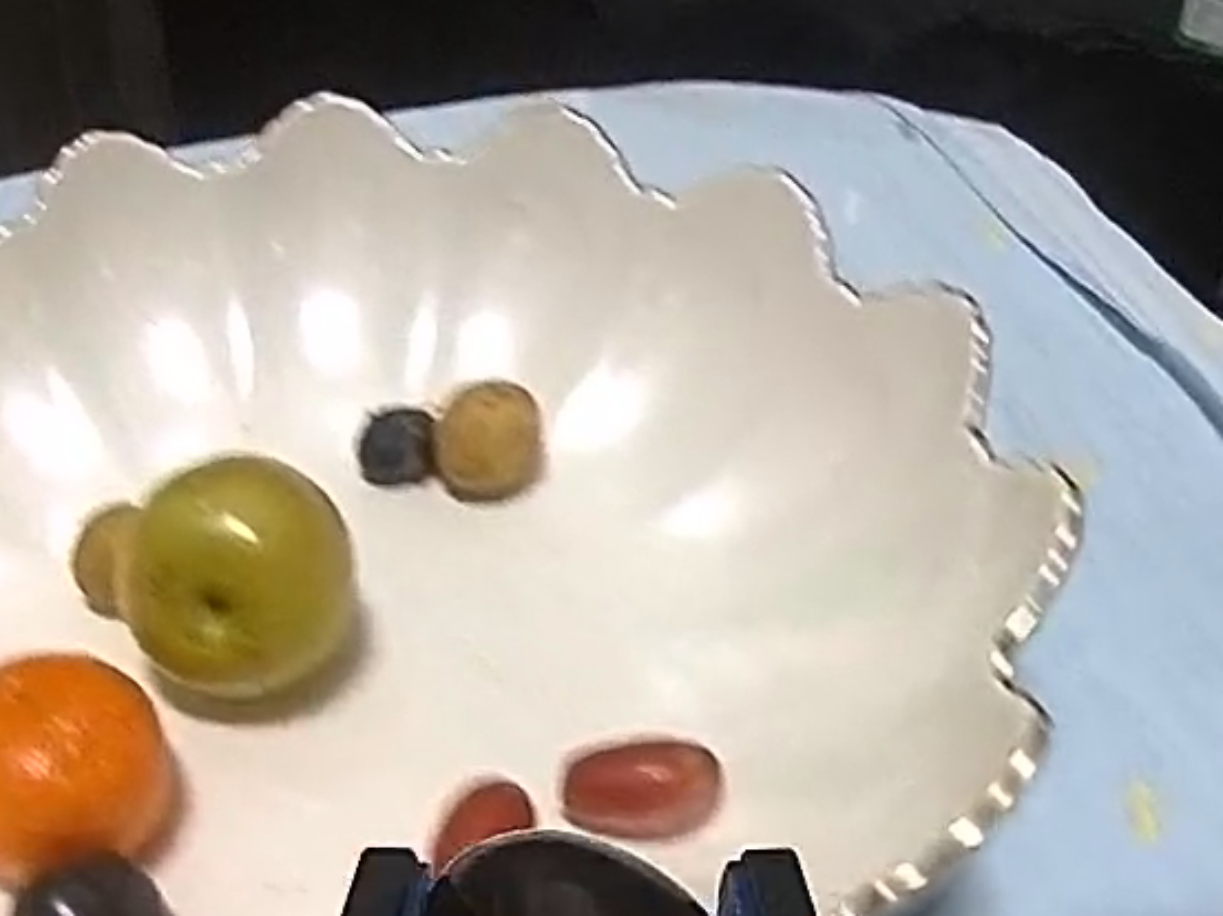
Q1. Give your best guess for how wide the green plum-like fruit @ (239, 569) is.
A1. Just about 4.5 cm.

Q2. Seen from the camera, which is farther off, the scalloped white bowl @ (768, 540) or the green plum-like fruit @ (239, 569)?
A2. The scalloped white bowl is further.

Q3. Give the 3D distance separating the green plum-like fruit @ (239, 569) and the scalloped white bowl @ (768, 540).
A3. 11.7 cm or so.

